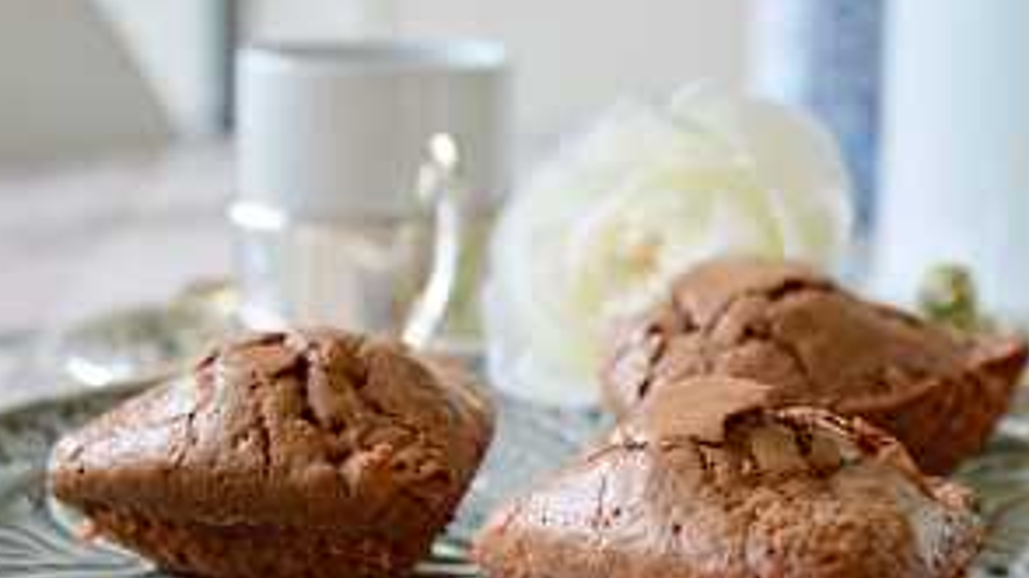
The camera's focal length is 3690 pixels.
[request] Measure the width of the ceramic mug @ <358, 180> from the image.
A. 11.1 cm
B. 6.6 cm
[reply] B.
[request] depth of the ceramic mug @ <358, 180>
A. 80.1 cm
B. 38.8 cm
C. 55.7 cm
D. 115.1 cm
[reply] A.
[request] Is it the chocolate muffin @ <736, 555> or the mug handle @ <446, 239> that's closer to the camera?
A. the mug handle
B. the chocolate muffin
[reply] B.
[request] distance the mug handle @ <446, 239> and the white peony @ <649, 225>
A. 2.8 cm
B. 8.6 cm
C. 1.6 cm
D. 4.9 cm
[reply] B.
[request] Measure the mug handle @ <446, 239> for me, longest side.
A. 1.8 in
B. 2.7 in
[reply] A.
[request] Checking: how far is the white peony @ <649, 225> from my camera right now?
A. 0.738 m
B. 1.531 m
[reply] A.
